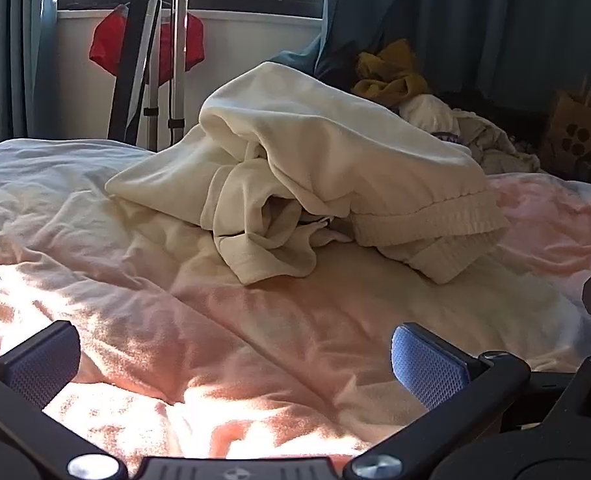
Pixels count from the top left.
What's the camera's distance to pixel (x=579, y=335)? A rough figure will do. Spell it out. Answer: Forty-three centimetres
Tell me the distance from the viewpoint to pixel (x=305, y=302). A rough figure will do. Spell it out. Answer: Forty-five centimetres
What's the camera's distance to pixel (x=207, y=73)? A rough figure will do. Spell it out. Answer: One hundred sixty-five centimetres
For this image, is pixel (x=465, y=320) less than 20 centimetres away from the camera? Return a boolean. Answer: False
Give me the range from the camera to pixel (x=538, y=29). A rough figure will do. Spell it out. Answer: One hundred sixty-eight centimetres
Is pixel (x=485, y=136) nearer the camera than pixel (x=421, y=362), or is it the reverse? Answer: Pixel (x=421, y=362)
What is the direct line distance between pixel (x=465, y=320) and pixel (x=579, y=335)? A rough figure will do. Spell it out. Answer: Thirteen centimetres
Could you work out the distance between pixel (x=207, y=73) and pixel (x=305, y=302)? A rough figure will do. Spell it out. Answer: One hundred forty centimetres
